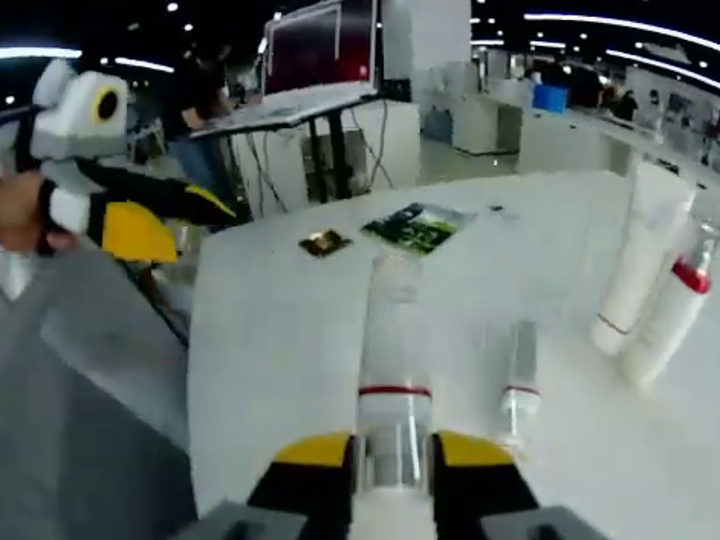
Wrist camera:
Question: Is the gap between the camera and the spot at pixel (355, 39) smaller than 40 in? Answer yes or no.
Answer: Yes.

Question: Tell me the distance between the camera and the spot at pixel (561, 83). (Unit: inches) No need to be exact. Leave out the unit.
Answer: 135

Question: Camera distance of the spot at pixel (271, 305)? (Unit: inches) No need to be exact. Leave out the unit.
Answer: 14

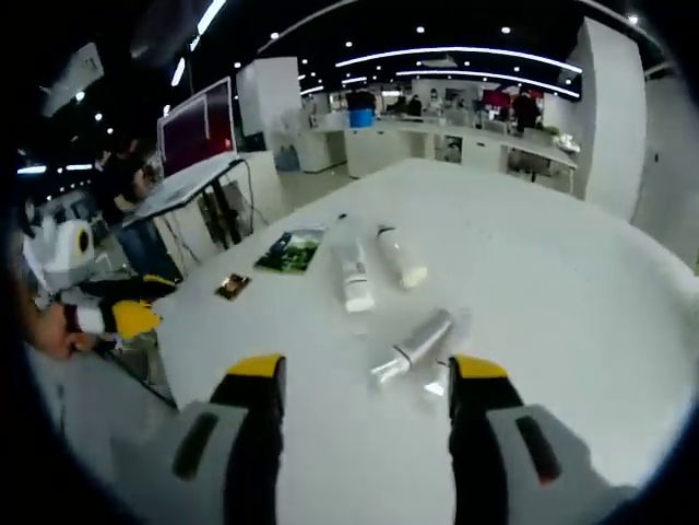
Question: Is the gap between the camera and the spot at pixel (344, 150) smaller than 380 in? Answer yes or no.
Answer: Yes.

Question: Tell me the distance between the camera and the packet at (289, 249). (Unit: inches) No need to be exact. Leave out the unit.
Answer: 18

Question: Camera distance of the silver tube at (413, 343)? (Unit: inches) No need to be exact. Leave out the unit.
Answer: 9

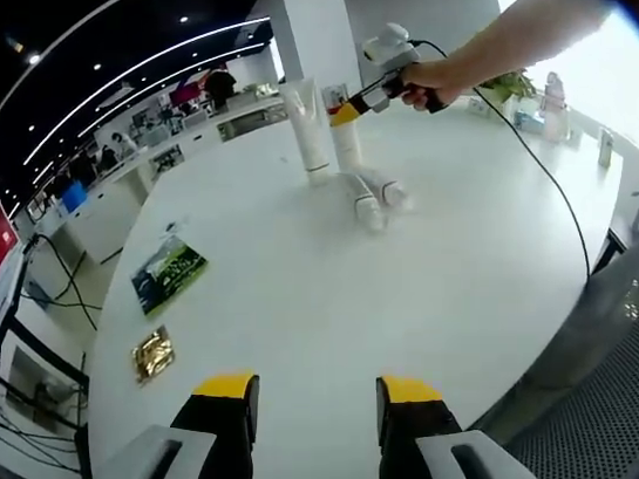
Question: Is the gap between the camera and the green packet at (171, 274) smaller than 5.7 in? Answer yes or no.
Answer: No.

Question: Tell me the distance between the camera and the tall white tube at (311, 132). (Unit: inches) No need to be exact. Leave out the unit.
Answer: 14

Question: Camera distance of the white table at (324, 299)? (Unit: inches) No need to be exact. Leave out the unit.
Answer: 9

